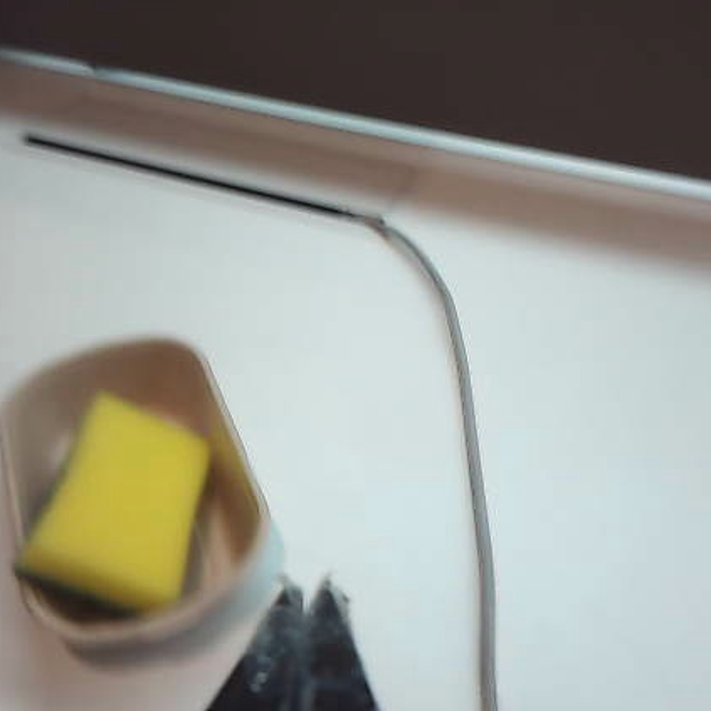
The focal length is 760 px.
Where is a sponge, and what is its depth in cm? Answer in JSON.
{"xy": [108, 542], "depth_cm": 34.6}
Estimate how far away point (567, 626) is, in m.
0.377
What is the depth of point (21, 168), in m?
0.731
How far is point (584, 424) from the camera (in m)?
0.470
